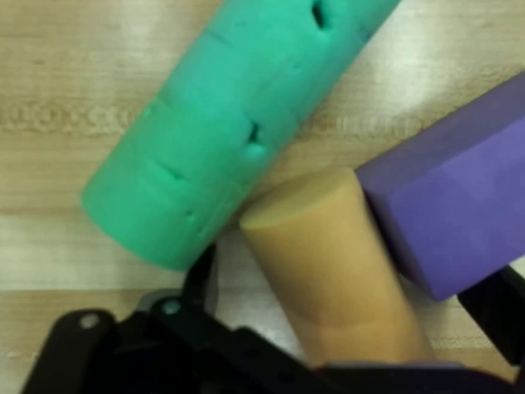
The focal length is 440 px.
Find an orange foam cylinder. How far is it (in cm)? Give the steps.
Position in the image: (309, 228)
Opposite edges: (281, 305), (388, 258)
Size in the image = √((388 − 281)² + (305 − 258)²) = 117 px
True size ≈ 3.3 cm
Depth = focal length × true size / size in the image = 440 × 3.3 / 117 = 12.4 cm
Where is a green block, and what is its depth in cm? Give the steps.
Position in the image: (279, 44)
Opposite edges: (182, 57), (289, 140)
Size in the image = √((289 − 182)² + (140 − 57)²) = 135 px
True size ≈ 3.4 cm
Depth = focal length × true size / size in the image = 440 × 3.4 / 135 = 11.1 cm
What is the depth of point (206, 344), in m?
0.092
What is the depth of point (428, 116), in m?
0.150
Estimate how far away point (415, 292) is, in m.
0.166
